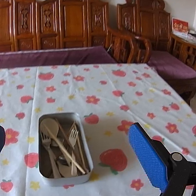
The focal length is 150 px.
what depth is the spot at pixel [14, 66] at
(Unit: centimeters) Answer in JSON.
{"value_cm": 98.3}

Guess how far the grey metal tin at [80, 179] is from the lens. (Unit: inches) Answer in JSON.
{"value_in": 12.2}

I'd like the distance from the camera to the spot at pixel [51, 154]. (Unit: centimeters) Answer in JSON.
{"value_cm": 38.0}

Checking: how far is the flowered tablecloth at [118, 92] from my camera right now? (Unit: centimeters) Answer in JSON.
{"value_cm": 66.8}

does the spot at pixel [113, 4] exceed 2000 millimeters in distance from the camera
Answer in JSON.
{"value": false}

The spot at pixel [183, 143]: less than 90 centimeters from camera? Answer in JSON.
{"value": true}

